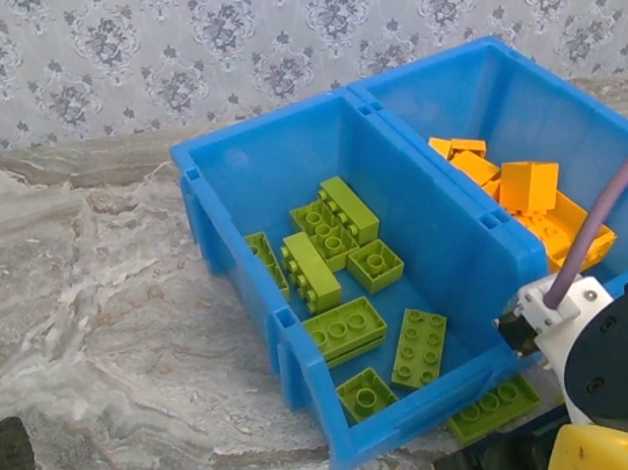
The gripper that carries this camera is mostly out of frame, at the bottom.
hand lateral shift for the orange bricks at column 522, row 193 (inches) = right 7.9
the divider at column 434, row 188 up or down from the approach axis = down
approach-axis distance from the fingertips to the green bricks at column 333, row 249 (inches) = 12.8
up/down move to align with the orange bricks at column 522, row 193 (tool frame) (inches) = down 2.9
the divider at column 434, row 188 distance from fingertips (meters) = 0.297
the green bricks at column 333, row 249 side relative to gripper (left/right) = right
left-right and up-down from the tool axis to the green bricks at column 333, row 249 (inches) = right 1.6 / down 4.4
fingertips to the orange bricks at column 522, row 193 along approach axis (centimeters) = 35.8
